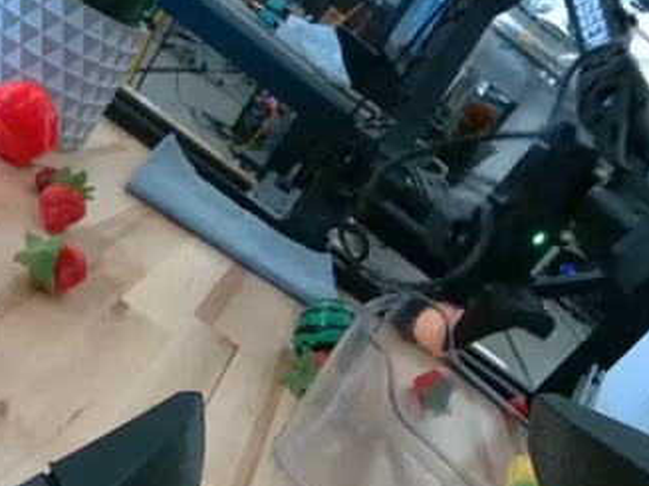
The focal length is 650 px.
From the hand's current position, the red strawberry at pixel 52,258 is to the left.
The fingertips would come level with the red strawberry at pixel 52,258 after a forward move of 22 cm.
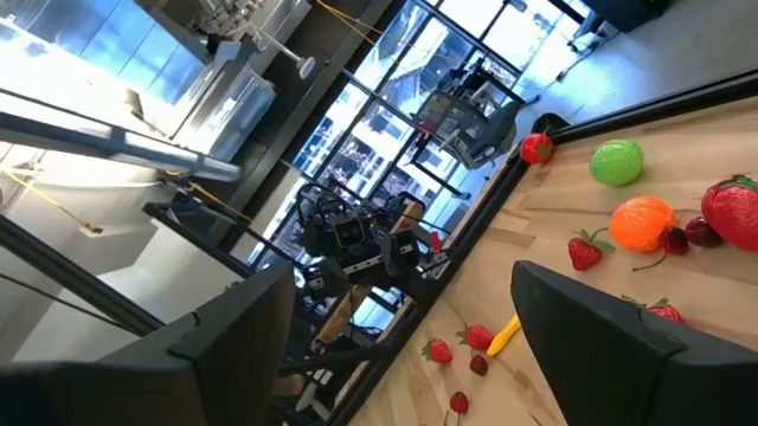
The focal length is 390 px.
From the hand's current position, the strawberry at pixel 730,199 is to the right.
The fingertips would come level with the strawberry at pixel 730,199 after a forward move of 15 cm.
